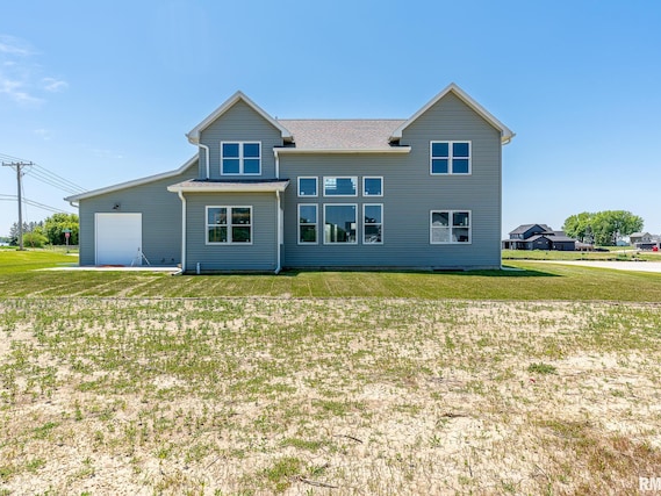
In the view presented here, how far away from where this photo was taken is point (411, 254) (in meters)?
17.5

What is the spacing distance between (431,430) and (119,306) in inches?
301

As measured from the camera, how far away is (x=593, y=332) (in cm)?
642

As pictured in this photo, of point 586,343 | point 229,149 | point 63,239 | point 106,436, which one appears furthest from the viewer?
point 63,239

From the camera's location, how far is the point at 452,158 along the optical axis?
685 inches

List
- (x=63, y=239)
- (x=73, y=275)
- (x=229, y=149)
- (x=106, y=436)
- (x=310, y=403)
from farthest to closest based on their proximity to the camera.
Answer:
(x=63, y=239) > (x=229, y=149) > (x=73, y=275) > (x=310, y=403) > (x=106, y=436)

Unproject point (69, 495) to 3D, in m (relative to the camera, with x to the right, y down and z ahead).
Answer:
(-1.58, 1.49, 2.33)

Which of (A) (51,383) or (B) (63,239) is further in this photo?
(B) (63,239)

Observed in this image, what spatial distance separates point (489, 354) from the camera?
5.19m

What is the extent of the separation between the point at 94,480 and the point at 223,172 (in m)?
15.7

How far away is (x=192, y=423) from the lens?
3215 millimetres

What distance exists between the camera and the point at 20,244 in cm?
3636

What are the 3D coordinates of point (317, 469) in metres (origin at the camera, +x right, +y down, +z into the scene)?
(-0.09, 1.48, 2.62)

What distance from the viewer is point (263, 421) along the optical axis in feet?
10.7

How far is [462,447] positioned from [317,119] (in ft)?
64.9

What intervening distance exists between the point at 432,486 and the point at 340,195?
1542 centimetres

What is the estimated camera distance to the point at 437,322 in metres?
7.11

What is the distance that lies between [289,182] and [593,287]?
38.5 ft

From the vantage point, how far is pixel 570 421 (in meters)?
3.35

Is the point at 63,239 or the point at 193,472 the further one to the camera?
the point at 63,239

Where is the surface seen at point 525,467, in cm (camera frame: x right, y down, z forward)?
(133, 149, 269)

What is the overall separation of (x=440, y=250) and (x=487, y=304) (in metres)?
8.75
